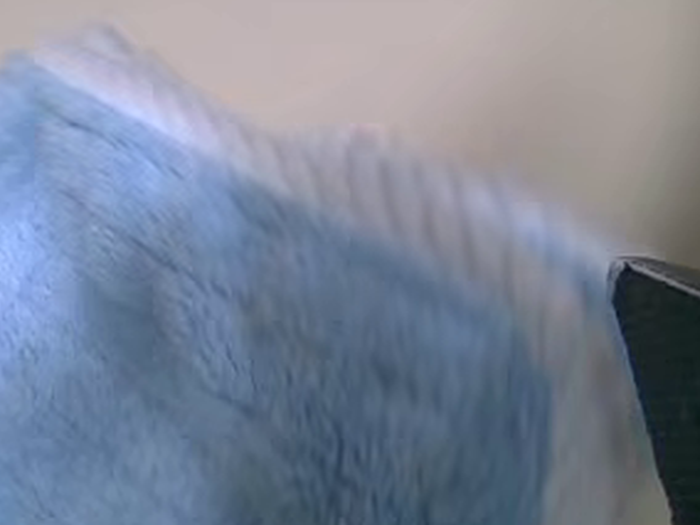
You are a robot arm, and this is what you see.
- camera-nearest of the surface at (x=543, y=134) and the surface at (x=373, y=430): The surface at (x=373, y=430).
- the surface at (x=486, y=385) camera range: 11 centimeters.
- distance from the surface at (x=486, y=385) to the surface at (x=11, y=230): 8 centimeters.
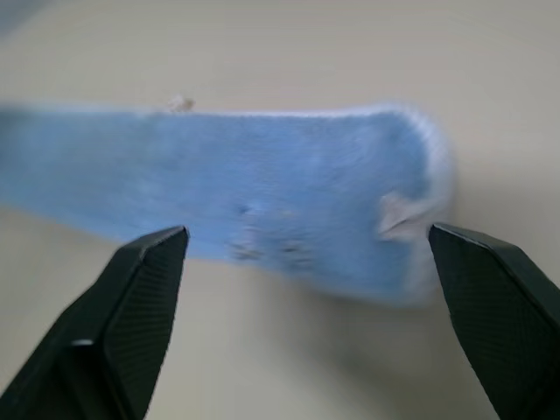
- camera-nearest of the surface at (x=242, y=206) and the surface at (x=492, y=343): The surface at (x=492, y=343).
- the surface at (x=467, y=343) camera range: 8 centimeters.
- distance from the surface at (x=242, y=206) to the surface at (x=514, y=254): 14 centimeters.
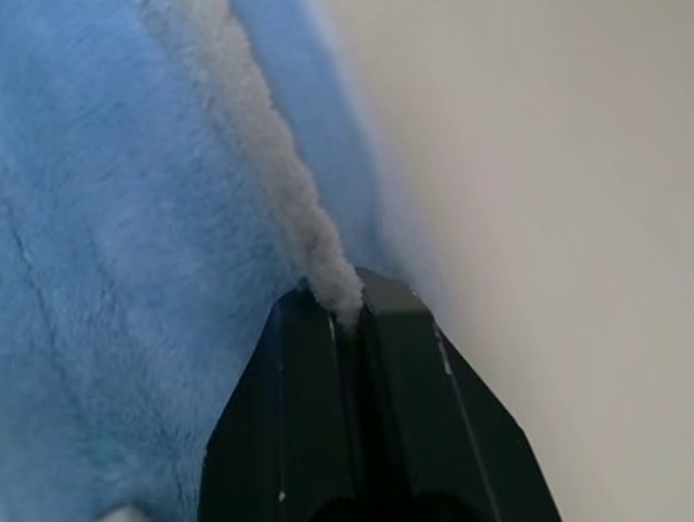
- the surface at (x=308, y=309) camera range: 8 centimeters.
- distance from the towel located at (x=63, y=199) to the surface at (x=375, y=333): 6 centimeters.
